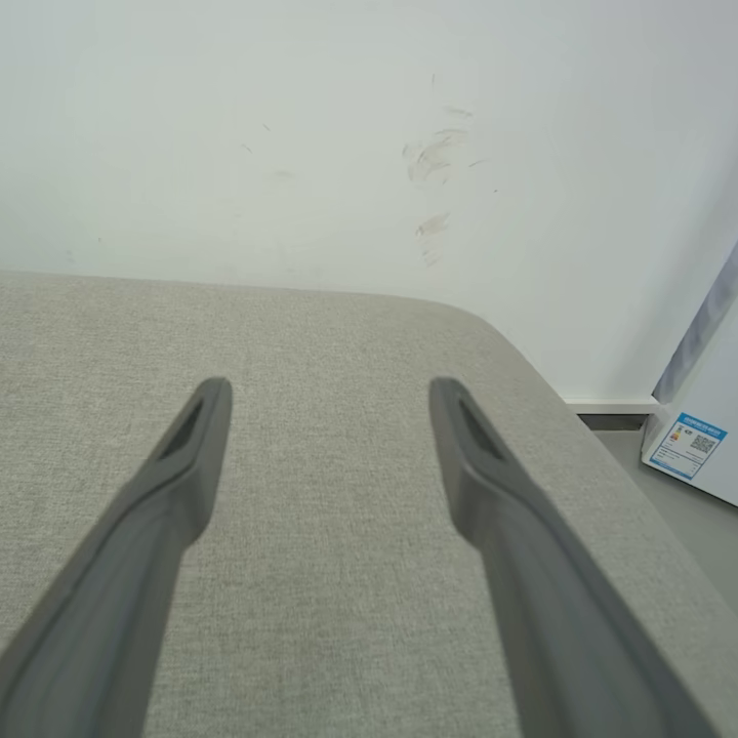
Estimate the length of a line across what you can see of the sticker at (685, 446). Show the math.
Real size ≈ 9.7 cm
Edge pixels: (668, 470), (705, 422)
Size in pixels = √((705 - 668)² + (470 - 422)²) = 61 px
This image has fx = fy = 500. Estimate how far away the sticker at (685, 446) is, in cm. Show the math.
Depth = focal length · real size / size in pixels = 500 · 9.7 / 61 = 79.5 cm
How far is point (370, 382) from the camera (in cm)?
35.2
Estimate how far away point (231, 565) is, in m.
0.22
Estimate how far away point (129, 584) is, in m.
0.07
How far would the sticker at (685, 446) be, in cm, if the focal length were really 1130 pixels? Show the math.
Depth = focal length · real size / size in pixels = 1130 · 9.7 / 61 = 179.7 cm
